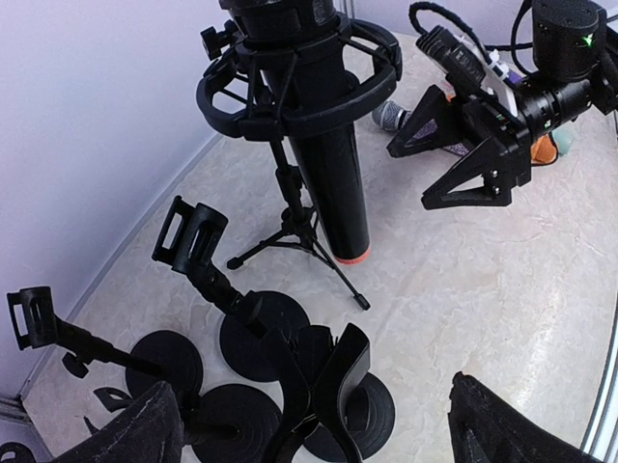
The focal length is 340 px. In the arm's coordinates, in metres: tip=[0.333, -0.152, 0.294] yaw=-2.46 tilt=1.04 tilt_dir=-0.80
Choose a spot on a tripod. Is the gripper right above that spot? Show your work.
Tripod: at (296, 217)
Going straight down, the gripper lands at: (331, 409)
Error right in the image ≈ -0.045 m
Error up in the image ≈ 0.209 m
Image right, in the arm's axes = (cos(yaw), sin(yaw)) = (cos(-2.46), sin(-2.46)) = (-0.777, -0.630)
Image up, in the arm's axes = (-sin(yaw), cos(yaw)) = (0.630, -0.777)
Move = error right * image right + error up * image up = -0.045 * (-0.777, -0.630) + 0.209 * (0.630, -0.777) = (0.167, -0.134) m
Goal = tip + move = (0.333, -0.152) + (0.167, -0.134) = (0.500, -0.286) m
Distance to move = sqrt(0.167^2 + (-0.134)^2) = 0.214 m
Lined up (within 0.02 m)? 0.214 >= 0.02, so no
